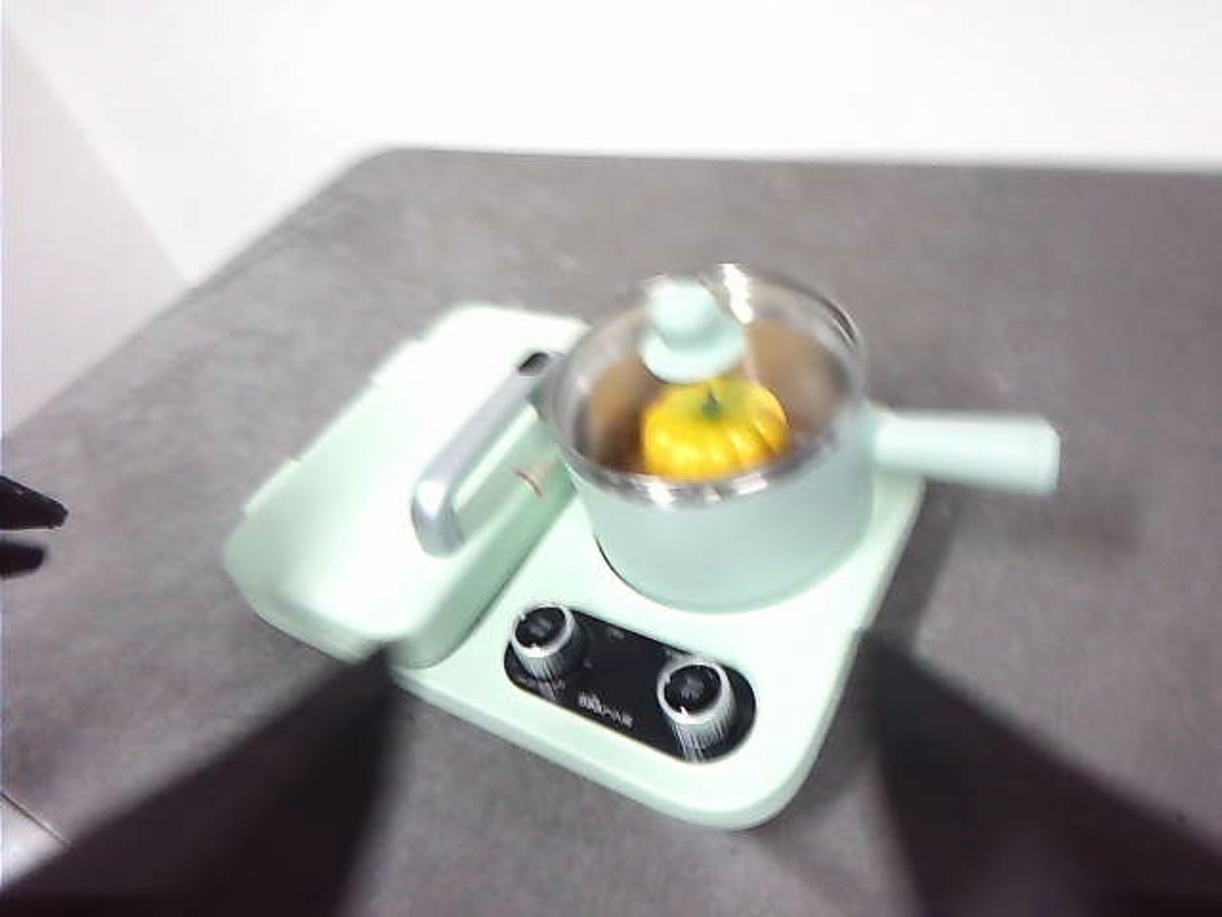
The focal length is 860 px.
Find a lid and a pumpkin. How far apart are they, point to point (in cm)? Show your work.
Lid: at (760, 342), depth: about 46.4 cm
Pumpkin: at (715, 428), depth: about 45.7 cm
Difference in the image plane: about 5.3 cm
Depth difference = 46.4 - 45.7 = 0.7 cm
Straight-line distance = sqrt(difference in the image plane^2 + depth difference^2) = sqrt(5.3^2 + 0.7^2) = 5.3 cm
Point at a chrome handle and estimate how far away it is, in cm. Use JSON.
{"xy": [434, 514], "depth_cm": 44.4}
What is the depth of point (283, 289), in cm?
91.9
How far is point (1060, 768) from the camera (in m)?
0.08
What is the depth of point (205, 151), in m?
1.36
